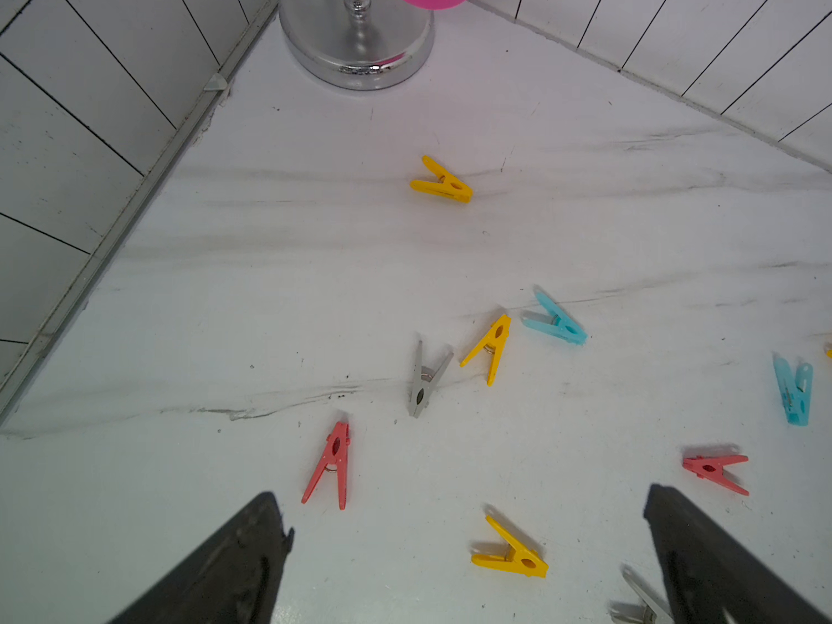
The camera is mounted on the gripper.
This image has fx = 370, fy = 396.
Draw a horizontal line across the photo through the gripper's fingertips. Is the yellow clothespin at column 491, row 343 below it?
Nope.
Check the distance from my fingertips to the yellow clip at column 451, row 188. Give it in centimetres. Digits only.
28.0
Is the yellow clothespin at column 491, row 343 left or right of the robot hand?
right
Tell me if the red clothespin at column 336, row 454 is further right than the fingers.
Nope.
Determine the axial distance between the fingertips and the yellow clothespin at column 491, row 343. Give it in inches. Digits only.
7.7
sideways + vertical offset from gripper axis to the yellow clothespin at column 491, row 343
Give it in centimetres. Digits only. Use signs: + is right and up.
3.2, -8.8
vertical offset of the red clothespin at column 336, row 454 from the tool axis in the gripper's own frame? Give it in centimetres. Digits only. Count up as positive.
-13.5
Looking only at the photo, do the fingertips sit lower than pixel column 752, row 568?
Nope.
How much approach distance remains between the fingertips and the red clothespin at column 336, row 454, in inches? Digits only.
5.2
